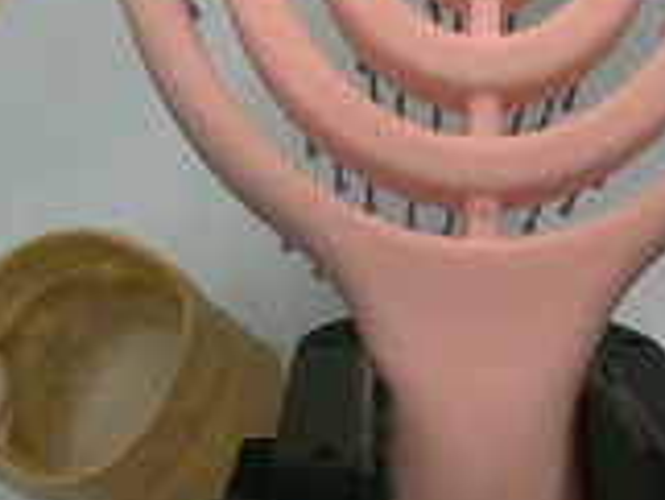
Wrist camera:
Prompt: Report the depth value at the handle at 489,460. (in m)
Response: ~0.074 meters.

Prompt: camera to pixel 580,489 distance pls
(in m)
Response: ~0.075 meters.

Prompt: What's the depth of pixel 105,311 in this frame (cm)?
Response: ~26.2 centimeters.

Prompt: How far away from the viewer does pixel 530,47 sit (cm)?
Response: ~7.8 centimeters.

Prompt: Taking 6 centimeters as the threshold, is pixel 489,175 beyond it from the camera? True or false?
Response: True.

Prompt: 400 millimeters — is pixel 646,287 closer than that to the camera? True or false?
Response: True.

